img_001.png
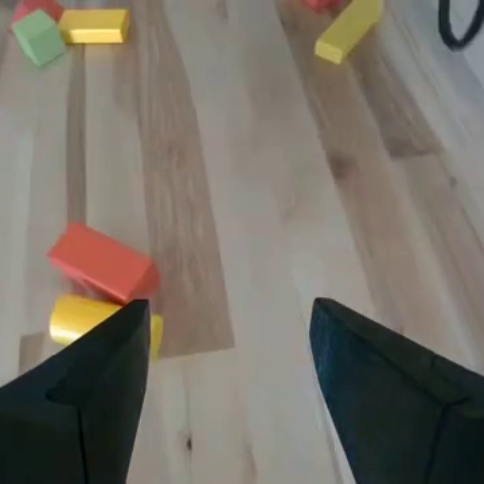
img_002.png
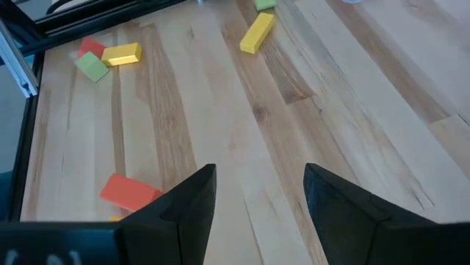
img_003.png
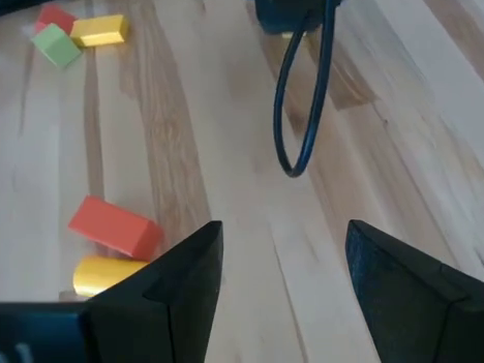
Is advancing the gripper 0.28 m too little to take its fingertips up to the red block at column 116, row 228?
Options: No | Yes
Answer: No
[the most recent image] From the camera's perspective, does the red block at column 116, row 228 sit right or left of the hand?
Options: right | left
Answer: left
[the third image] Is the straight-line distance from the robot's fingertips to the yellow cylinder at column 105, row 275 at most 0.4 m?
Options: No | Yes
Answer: Yes
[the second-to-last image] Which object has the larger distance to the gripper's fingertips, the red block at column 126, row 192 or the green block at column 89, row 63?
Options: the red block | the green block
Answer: the green block
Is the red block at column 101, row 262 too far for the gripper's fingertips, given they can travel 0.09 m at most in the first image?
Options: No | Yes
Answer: Yes
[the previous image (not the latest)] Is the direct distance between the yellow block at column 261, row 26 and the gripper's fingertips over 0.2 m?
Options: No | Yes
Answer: Yes
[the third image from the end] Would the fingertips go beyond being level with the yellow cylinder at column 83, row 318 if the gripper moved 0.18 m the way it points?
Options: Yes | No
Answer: Yes
